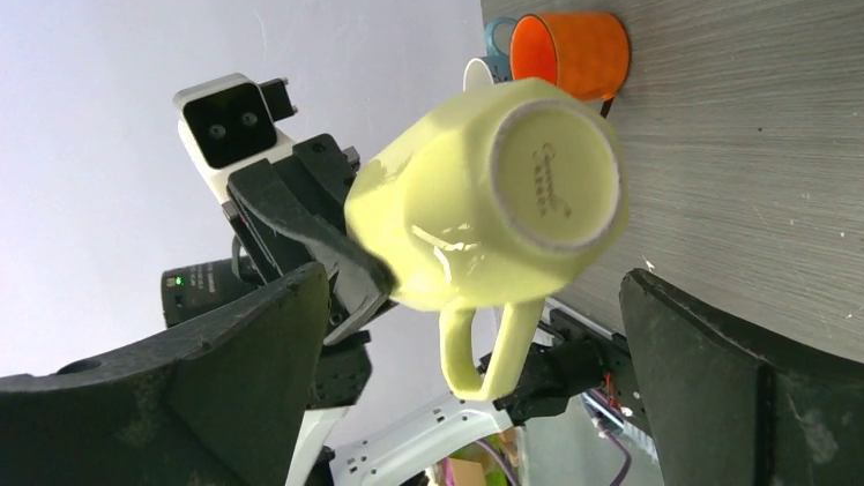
What forward distance along the approach axis separates the fingertips from the orange mug at (570, 46)? No need to be exact.
Around 31 cm to go.
left or right for the orange mug at (570, 46)
I'd say right.
fingertips to the yellow mug at (488, 206) under 1.2 cm? Reply YES or NO.
NO.
